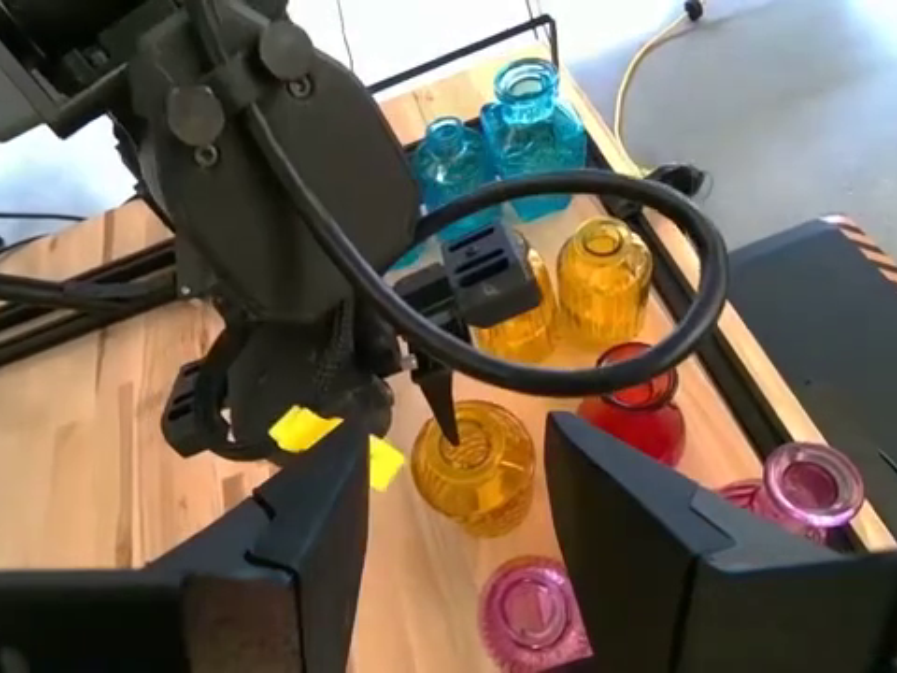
1. A pointer held at the red vase seen at <636, 412> should indicate the yellow vase seen at <473, 477>. Which way in the image does it aim horizontally, right or left?
left
2. Suppose the left side of the image were blacked out. Would the red vase seen at <636, 412> be hidden?
no
